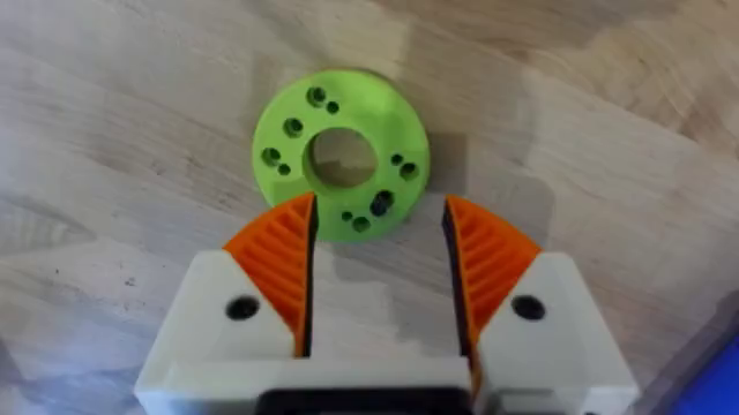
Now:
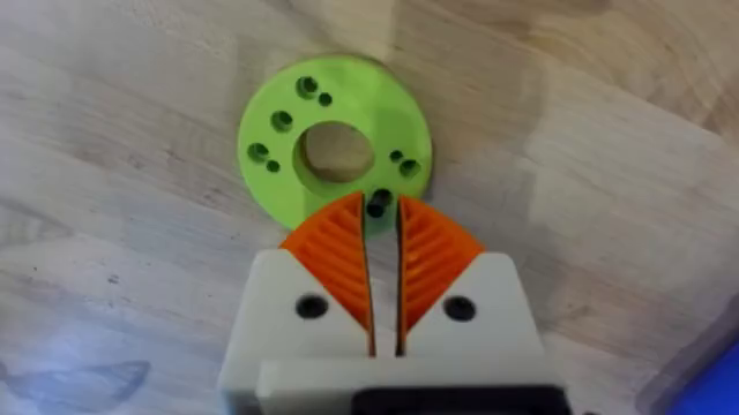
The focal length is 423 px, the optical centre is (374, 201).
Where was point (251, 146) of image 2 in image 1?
[264, 151]
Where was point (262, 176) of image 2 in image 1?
[273, 180]
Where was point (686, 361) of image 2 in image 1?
[682, 365]
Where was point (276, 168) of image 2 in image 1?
[287, 172]
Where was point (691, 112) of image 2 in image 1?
[667, 120]
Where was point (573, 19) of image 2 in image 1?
[555, 36]
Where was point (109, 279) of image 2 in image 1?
[126, 282]
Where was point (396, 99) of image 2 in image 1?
[397, 107]
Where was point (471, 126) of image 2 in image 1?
[466, 133]
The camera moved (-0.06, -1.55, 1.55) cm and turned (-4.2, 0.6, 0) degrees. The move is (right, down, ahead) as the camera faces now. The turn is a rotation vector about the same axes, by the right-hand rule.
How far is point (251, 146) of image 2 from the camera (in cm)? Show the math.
Same point in image 1: (264, 151)
Lens distortion: small
Corrected for the turn = (264, 151) rotated by (4.2, -0.6, 0) degrees = (258, 119)
Disparity in y = 119 − 146 = -27 px
Pixels from centre = 119 − 201 = -82 px
Depth = (focal length × move down − pixels from centre × move ahead) / disparity = (423 × (-1.55) − (-82) × 1.55) / (-27) = (-655.65 − (-127.1)) / (-27) = -528.55 / (-27) = 19.6 cm
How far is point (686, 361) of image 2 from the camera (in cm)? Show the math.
Same point in image 1: (682, 365)
Lens distortion: small
Corrected for the turn = (682, 365) rotated by (4.2, -0.6, 0) degrees = (668, 329)
Disparity in y = 329 − 361 = -32 px
Pixels from centre = 329 − 201 = 128 px
Depth = (focal length × move down − pixels from centre × move ahead) / disparity = (423 × (-1.55) − 128 × 1.55) / (-32) = (-655.65 − 198.4) / (-32) = -854.05 / (-32) = 26.7 cm
